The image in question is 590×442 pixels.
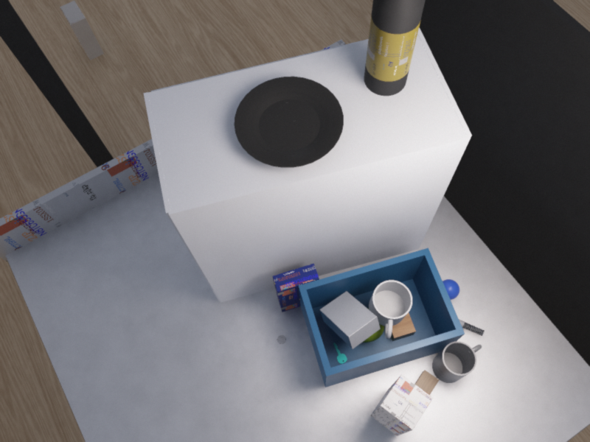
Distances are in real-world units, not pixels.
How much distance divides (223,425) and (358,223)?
55.3cm

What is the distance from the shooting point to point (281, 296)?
47.50 inches

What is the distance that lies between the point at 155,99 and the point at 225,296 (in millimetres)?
532

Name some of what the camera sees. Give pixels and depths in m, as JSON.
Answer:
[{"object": "box", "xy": [402, 407], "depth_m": 1.019}, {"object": "mug", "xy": [455, 361], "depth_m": 1.256}, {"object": "ball", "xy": [451, 288], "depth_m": 1.281}]

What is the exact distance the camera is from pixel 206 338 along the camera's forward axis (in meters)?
1.304

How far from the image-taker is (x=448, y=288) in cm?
128.2

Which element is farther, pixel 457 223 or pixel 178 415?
pixel 457 223

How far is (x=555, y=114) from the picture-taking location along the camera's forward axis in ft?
3.843

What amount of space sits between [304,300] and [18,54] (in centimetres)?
136.3

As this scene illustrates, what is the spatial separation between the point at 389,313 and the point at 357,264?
17.8 cm

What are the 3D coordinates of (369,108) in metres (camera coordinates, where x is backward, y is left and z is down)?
(-0.943, -0.129, -0.196)

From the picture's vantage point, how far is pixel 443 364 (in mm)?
1150

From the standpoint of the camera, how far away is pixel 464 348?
118.7 cm

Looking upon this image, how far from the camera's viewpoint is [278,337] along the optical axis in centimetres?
129.6

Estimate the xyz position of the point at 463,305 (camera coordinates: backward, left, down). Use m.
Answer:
(-1.314, -0.410, 0.205)

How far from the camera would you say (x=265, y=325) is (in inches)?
51.66

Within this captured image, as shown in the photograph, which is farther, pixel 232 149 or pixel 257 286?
pixel 257 286

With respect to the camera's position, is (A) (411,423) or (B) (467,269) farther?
(B) (467,269)
